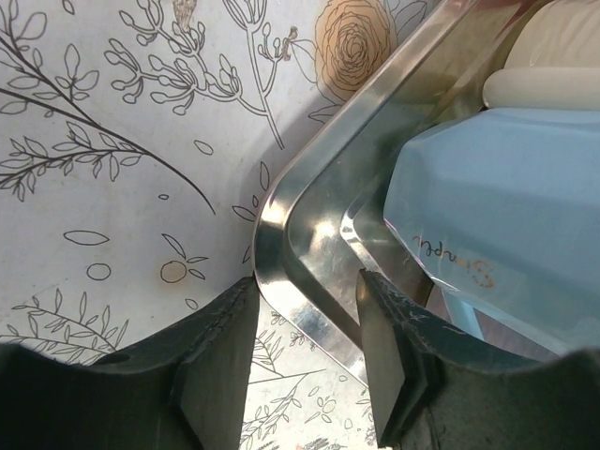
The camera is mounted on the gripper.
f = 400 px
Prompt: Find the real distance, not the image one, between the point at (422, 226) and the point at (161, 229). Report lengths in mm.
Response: 96 mm

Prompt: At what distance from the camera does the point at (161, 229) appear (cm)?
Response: 12.8 cm

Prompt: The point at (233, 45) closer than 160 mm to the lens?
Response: yes

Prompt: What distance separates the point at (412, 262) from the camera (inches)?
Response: 7.9 in

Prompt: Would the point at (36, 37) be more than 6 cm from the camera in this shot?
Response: yes

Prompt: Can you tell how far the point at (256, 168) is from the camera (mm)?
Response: 140 mm

